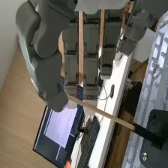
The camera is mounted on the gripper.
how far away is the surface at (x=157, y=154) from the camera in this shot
0.15m
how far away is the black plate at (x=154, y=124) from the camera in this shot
0.16m
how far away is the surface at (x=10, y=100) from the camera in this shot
2.41m
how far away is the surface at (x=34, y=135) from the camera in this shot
2.40m
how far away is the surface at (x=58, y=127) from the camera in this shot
0.85m
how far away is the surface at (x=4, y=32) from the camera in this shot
2.04m
